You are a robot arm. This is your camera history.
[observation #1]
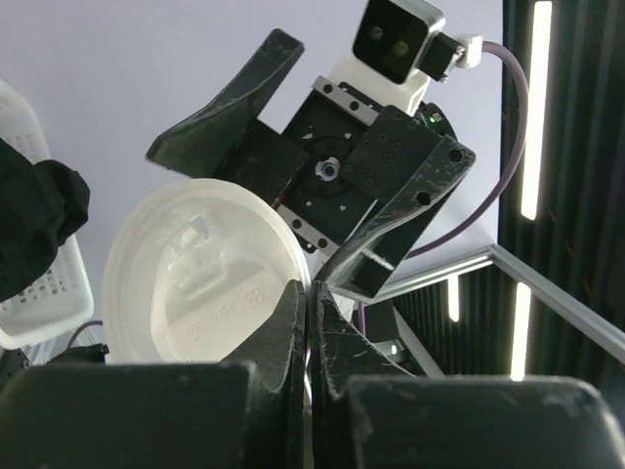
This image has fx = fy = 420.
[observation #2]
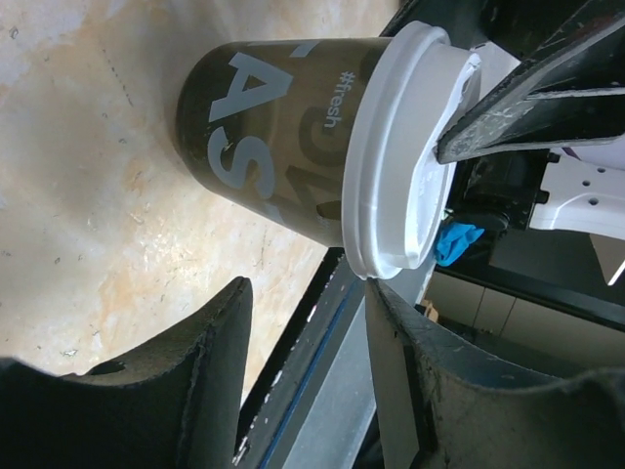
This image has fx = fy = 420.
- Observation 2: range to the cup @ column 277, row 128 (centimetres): 14
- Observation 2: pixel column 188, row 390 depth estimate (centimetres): 7
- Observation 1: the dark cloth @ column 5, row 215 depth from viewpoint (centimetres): 47
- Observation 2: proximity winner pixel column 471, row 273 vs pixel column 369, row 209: pixel column 369, row 209
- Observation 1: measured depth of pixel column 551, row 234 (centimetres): 250
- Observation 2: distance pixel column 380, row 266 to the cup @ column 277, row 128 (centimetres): 6
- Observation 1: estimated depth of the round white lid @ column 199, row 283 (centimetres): 16
